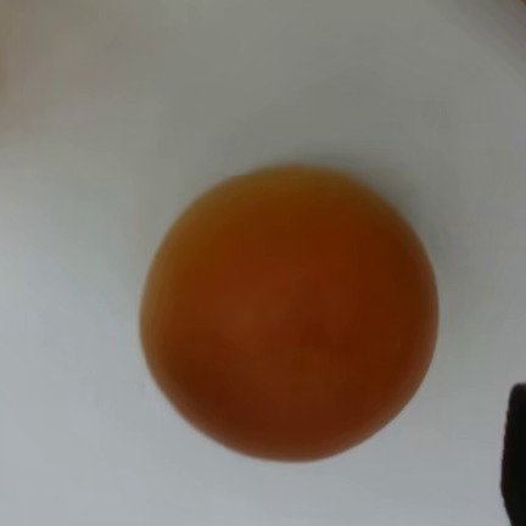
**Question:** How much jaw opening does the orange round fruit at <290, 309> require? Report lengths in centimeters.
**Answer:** About 6.9 centimeters across.

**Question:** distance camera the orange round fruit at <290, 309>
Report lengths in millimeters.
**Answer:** Maybe 154 millimeters.

